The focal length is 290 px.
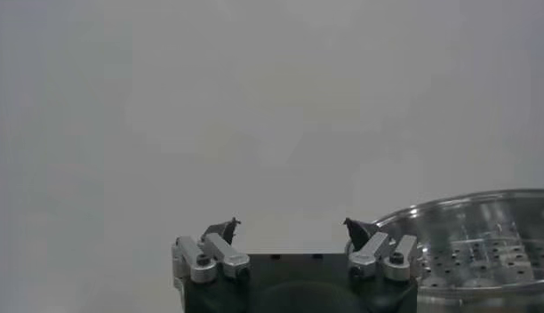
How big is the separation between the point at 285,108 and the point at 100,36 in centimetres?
34.0

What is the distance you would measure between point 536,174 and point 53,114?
101.1 centimetres

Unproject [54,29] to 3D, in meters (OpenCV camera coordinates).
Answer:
(-0.356, -0.207, 0.480)

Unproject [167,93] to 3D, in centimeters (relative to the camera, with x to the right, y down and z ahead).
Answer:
(-18.5, -11.1, 52.0)

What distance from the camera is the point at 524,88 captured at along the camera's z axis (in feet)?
1.999

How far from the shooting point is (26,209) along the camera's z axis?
526mm

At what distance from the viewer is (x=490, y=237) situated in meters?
0.438

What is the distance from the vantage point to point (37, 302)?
0.545 metres

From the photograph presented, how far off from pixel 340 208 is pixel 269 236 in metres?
0.154

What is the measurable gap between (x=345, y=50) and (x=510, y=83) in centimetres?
37.0

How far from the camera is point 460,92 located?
59.2 centimetres

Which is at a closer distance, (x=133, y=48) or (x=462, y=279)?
(x=462, y=279)

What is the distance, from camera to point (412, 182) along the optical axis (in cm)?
61.4

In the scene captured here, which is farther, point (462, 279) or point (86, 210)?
point (86, 210)

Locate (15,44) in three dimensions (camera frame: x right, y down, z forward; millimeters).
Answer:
(-412, -179, 472)

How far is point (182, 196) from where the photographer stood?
0.555 metres

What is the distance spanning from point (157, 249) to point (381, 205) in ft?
1.510

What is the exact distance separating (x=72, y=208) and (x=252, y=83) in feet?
1.310

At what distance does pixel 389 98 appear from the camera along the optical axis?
0.574m

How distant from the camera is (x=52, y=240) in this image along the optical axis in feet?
1.762
